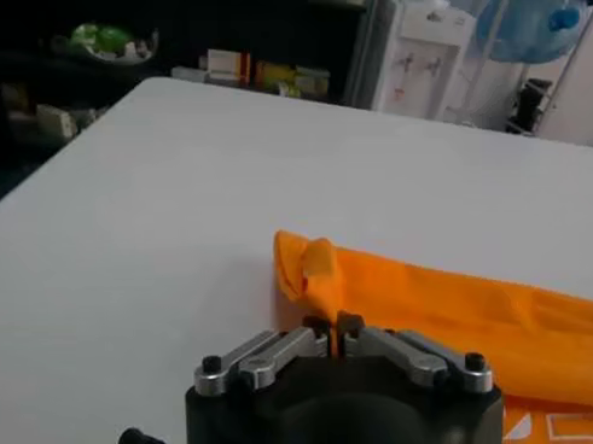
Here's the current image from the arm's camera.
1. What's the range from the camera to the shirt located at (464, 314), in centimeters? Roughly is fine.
28
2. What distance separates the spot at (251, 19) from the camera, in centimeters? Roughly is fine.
166
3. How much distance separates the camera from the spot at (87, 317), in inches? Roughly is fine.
9
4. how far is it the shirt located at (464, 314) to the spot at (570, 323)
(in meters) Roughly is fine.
0.08
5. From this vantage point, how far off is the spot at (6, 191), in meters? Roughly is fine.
1.64
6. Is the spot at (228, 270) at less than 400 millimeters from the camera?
yes
